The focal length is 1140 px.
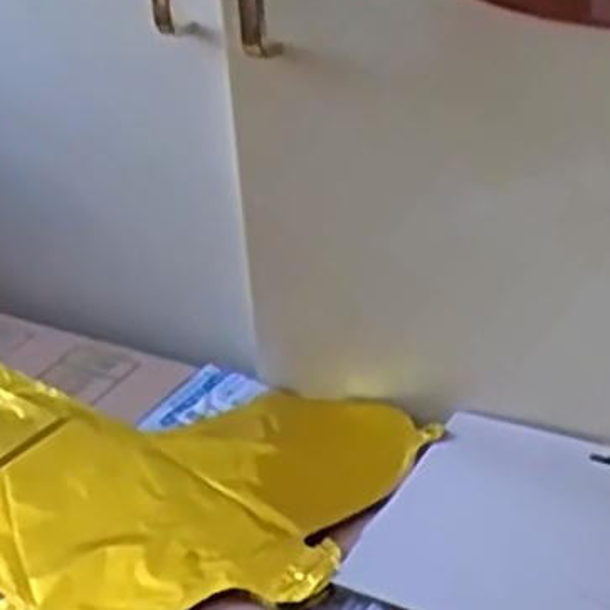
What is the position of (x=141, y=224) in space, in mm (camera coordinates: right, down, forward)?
(-159, -79, 1106)

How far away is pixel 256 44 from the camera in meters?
0.635

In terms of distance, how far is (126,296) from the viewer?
1157mm

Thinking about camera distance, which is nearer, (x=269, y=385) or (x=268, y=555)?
(x=268, y=555)

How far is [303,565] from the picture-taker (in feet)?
1.945

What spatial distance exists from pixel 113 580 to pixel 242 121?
0.274 m

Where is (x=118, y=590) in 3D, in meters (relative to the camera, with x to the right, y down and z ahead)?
(-0.097, 0.149, 0.586)

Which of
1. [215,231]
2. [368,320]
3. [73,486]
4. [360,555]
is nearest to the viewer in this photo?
[360,555]

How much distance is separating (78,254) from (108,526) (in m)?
0.556

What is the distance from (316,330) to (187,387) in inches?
3.74

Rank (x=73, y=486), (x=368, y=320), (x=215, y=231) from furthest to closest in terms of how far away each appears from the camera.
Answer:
(x=215, y=231) > (x=368, y=320) > (x=73, y=486)

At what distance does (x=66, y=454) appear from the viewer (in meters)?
0.689

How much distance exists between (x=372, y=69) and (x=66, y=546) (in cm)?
31.7

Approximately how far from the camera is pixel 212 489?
25.73 inches

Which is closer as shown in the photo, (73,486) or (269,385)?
(73,486)

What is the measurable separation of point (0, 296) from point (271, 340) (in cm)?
49.8

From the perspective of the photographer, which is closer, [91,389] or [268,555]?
[268,555]

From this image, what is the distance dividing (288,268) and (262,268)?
1.7 centimetres

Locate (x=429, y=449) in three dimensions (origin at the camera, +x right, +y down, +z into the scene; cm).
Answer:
(7.1, 8.4, 66.5)

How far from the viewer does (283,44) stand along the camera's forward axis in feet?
2.116

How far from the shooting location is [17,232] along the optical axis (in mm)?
1127

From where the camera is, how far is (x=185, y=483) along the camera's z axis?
2.145ft

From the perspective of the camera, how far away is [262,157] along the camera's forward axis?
0.690 meters
